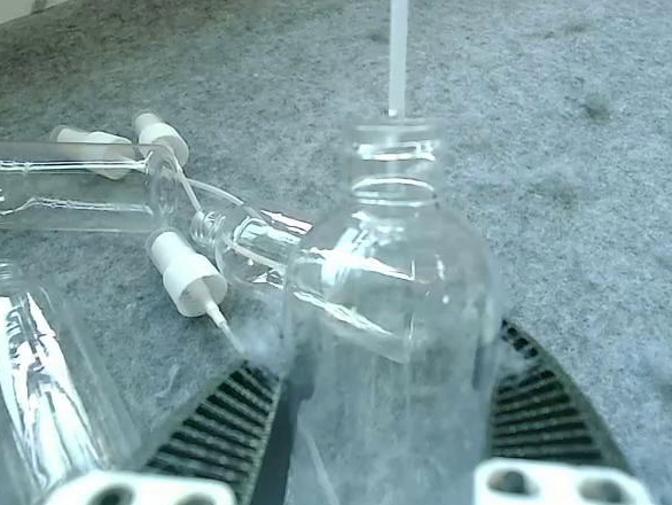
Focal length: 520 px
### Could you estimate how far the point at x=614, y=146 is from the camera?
29.7 cm

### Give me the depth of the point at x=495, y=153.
29.3 cm

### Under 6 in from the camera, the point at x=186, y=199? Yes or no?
No

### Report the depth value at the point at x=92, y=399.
19.7 cm

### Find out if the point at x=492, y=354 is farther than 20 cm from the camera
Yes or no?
No

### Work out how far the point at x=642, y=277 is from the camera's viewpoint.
23.6 cm

